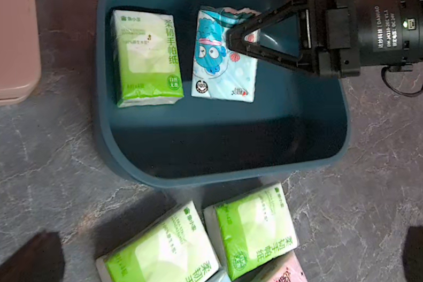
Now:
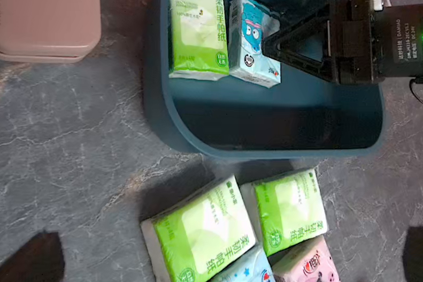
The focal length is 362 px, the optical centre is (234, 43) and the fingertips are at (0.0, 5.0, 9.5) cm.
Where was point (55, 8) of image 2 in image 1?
out of view
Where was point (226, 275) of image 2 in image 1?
out of view
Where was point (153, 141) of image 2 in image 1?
[106, 174]
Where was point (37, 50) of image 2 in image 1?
out of view
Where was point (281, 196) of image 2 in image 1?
[244, 216]
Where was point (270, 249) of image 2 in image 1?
[235, 272]
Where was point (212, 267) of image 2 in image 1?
out of view
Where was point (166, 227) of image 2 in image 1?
[118, 264]
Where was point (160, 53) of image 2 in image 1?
[98, 87]
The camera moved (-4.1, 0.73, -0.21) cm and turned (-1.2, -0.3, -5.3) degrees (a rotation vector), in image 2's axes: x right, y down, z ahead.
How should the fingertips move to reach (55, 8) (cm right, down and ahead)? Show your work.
In image 1: out of view, so can't triangulate
Estimated depth ≈ 24.4 cm
Right of the camera ≈ -12.1 cm
Down from the camera ≈ -2.2 cm
Offset = (right, down, depth) - fingertips = (-12.1, -2.2, 24.4) - (0.0, 5.0, 9.5) = (-12.1, -7.2, 14.9) cm
Between the fingers? no
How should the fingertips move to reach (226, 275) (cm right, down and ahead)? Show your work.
In image 1: out of view, so can't triangulate
Estimated depth ≈ 25.9 cm
Right of the camera ≈ -0.6 cm
Down from the camera ≈ 15.6 cm
Offset = (right, down, depth) - fingertips = (-0.6, 15.6, 25.9) - (0.0, 5.0, 9.5) = (-0.6, 10.6, 16.4) cm
Between the fingers? no
